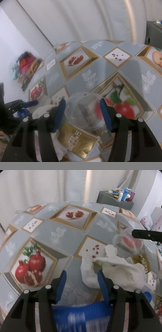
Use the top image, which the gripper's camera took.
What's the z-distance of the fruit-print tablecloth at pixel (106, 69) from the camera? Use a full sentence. In this image, the depth of the fruit-print tablecloth at pixel (106, 69) is roughly 7.5 in.
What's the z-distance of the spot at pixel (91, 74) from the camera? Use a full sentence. In this image, the depth of the spot at pixel (91, 74) is roughly 8.0 in.
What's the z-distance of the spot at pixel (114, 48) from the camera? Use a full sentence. In this image, the depth of the spot at pixel (114, 48) is roughly 8.5 in.
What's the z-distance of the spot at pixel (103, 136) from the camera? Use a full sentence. In this image, the depth of the spot at pixel (103, 136) is roughly 4.5 in.
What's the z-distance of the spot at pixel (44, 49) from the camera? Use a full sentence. In this image, the depth of the spot at pixel (44, 49) is roughly 40.0 in.
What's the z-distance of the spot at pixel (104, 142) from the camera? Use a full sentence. In this image, the depth of the spot at pixel (104, 142) is roughly 4.1 in.
